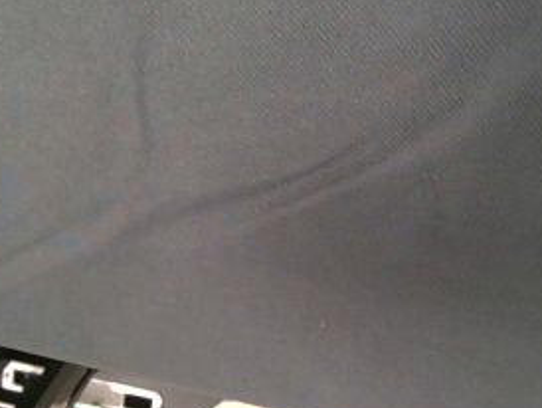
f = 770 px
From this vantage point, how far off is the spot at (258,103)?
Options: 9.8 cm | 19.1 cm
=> 19.1 cm
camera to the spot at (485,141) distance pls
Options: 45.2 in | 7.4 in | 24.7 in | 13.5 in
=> 7.4 in
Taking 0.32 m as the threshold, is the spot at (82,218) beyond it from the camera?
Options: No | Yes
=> No
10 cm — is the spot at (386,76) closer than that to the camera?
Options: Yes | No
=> No
